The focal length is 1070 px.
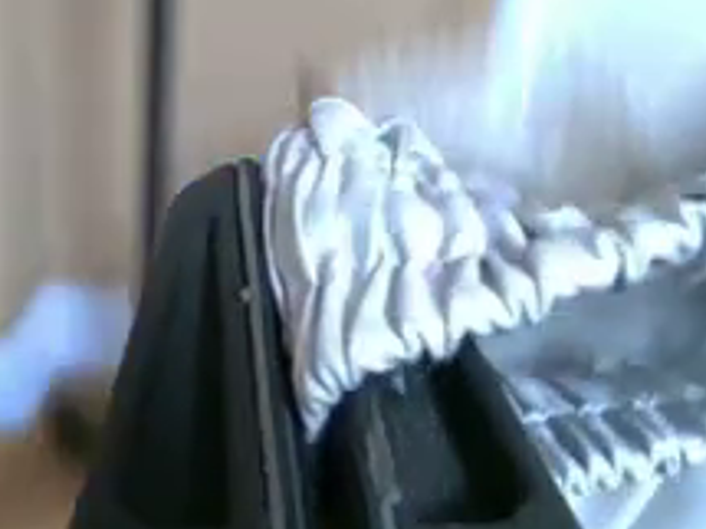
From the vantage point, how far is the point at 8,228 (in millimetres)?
1088

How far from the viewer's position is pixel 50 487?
3.752 feet

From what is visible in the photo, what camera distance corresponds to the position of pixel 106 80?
1056mm

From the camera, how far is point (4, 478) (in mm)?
1140
